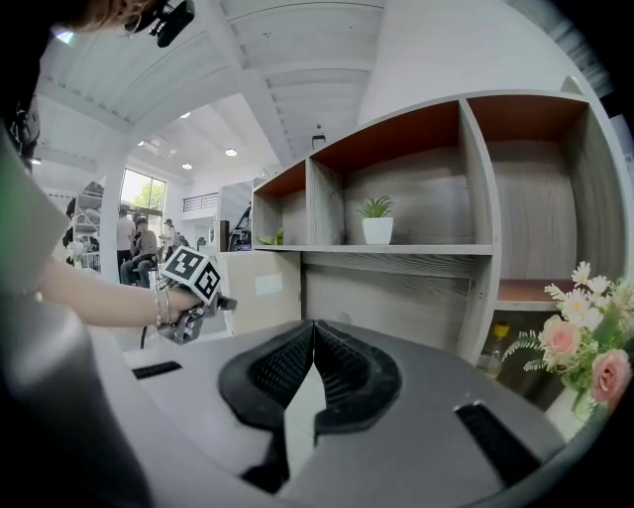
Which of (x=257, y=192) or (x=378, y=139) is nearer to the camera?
(x=378, y=139)

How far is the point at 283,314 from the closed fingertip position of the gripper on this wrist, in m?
0.454

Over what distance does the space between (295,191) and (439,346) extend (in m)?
0.632

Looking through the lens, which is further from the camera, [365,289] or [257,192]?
[257,192]

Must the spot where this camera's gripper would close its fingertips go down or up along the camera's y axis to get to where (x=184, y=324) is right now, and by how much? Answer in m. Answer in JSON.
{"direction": "down", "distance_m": 0.087}

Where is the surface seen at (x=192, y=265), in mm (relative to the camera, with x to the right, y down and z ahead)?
(-204, 28, 204)

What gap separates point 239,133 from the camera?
314.0cm

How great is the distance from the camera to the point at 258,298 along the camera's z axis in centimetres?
44.9

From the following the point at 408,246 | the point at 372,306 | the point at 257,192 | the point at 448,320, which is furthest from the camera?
the point at 257,192

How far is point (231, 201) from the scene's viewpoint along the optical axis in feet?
10.297

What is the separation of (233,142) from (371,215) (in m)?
5.074

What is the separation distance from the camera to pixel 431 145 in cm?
22.3

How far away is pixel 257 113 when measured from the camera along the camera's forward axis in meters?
1.384

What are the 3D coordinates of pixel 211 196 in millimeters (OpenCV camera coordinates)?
(-4312, -2113, 5225)

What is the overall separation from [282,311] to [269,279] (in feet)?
0.425

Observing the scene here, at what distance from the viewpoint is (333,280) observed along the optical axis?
43.8 centimetres

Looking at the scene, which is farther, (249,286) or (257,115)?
(257,115)

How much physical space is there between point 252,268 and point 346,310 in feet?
1.020

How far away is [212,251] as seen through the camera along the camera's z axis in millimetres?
3029

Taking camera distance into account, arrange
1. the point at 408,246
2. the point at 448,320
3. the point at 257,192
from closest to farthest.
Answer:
the point at 408,246 < the point at 448,320 < the point at 257,192

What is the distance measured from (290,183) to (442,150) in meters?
0.420

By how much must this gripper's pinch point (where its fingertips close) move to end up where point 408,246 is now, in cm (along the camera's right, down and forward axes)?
(13.2, -5.5, 7.8)

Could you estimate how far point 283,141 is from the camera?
7.133 feet

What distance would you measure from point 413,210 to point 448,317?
238 mm

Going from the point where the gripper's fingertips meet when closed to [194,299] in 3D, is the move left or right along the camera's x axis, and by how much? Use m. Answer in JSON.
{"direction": "left", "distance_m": 0.205}

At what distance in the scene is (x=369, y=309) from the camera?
361mm

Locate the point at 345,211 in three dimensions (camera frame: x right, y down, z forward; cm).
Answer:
(8.1, -10.2, 40.7)
